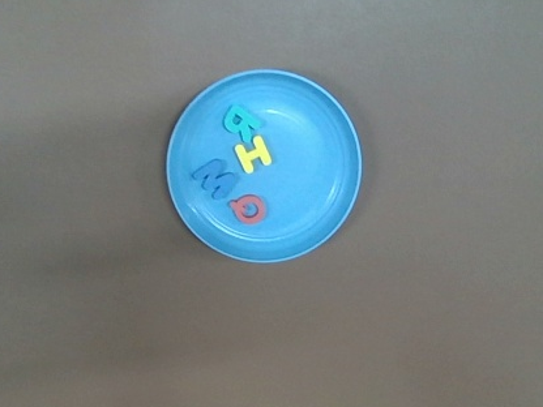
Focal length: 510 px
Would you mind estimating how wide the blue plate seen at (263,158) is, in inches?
About 7.7 in.
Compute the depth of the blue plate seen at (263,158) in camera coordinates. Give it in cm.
It's 52.0 cm away.
